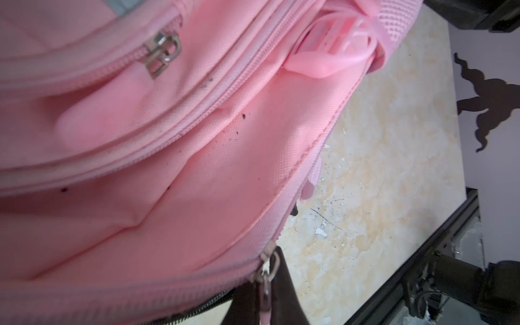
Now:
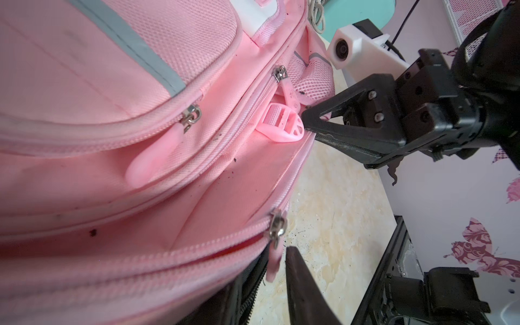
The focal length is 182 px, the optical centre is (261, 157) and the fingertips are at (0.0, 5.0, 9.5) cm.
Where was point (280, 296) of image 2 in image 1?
[306, 257]
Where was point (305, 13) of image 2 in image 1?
out of view
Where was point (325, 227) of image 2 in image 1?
[369, 197]
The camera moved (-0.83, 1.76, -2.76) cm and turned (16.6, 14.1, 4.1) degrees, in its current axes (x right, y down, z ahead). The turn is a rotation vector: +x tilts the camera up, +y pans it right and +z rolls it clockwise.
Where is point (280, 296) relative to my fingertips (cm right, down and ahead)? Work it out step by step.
Same point in image 1: (306, 257)
Lens distortion: small
Corrected for the turn = (306, 257) rotated by (-16.6, -14.1, -4.1) degrees = (276, 332)
Shift in y = 332 - 296 = 36 px
Pixels from centre = 332 - 157 = 175 px
Depth = (focal length * move down - pixels from centre * move ahead) / shift = (182 * 1.76 - 175 * (-2.76)) / 36 = (320.32 - (-483)) / 36 = 803.32 / 36 = 22.3 cm
Right of the camera ~ 2.3 cm
Down from the camera ~ 16.0 cm
From the fingertips = (right, down, depth) - fingertips = (2.3, 16.0, 22.3) - (0.0, 5.0, 9.5) = (2.3, 11.0, 12.8) cm
Between the fingers? no
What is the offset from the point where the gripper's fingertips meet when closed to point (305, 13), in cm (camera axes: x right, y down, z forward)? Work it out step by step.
Same point in image 1: out of view, so can't triangulate
Depth ~ 21.0 cm
Right of the camera ~ 5.2 cm
Down from the camera ~ -15.6 cm
From the fingertips = (right, down, depth) - fingertips = (5.2, -15.6, 21.0) - (0.0, 5.0, 9.5) = (5.2, -20.6, 11.5) cm
Between the fingers? no
